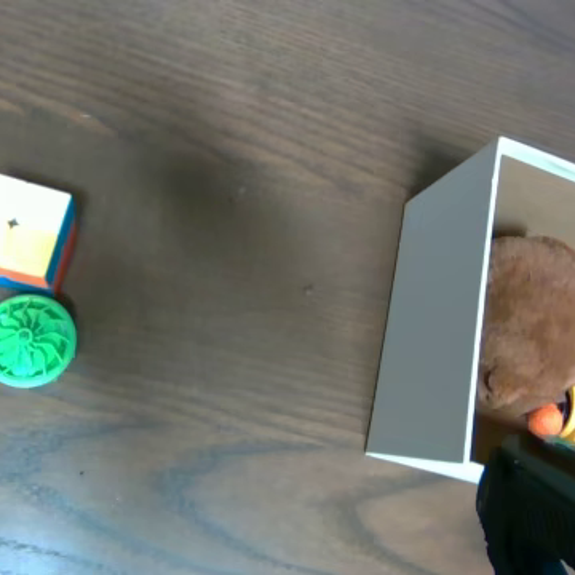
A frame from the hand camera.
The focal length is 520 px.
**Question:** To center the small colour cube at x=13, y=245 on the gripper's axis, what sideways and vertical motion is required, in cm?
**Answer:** The gripper should go 11.0cm to the left and 2.7cm down.

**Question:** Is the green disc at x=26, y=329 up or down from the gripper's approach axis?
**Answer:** In gripper coordinates, the vertical direction toward the green disc at x=26, y=329 is down.

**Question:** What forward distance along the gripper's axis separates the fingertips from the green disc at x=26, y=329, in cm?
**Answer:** 17.4cm ahead.

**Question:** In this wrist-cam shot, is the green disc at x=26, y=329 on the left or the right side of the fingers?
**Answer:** Hmm, left.

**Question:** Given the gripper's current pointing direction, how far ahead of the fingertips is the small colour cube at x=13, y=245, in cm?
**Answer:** I'd say 18.2cm.

